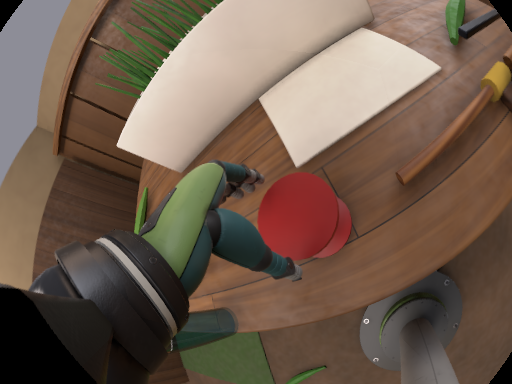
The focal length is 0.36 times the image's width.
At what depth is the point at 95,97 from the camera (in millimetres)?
1139

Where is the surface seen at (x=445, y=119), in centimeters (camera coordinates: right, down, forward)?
(30.1, -11.5, 15.7)

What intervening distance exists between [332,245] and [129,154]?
95.88 inches

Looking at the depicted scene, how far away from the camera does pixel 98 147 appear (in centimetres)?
160.0

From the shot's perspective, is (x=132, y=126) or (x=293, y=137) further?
(x=132, y=126)

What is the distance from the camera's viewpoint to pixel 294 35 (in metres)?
0.32

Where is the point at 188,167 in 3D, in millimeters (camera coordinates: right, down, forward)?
(-235, -85, 600)

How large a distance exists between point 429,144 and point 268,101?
0.37 meters

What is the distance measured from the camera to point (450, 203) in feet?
0.47

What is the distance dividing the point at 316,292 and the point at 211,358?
5.340 ft

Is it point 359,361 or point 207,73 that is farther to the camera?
point 359,361

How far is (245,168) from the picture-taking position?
181mm

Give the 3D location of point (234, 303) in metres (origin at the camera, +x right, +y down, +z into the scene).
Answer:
(-0.044, 0.226, 0.319)

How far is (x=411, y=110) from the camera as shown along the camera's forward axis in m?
0.20

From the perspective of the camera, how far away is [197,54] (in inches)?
12.27

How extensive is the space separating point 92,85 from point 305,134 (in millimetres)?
2042

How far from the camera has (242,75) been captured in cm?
38.8

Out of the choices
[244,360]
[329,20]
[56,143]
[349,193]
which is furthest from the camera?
[56,143]

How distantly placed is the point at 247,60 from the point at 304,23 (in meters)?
0.17

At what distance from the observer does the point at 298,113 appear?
345 millimetres

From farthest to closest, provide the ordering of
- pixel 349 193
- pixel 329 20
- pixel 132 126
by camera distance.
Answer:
pixel 132 126, pixel 329 20, pixel 349 193

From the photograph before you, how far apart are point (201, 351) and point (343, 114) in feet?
6.43

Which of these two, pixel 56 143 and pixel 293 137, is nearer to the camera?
pixel 293 137
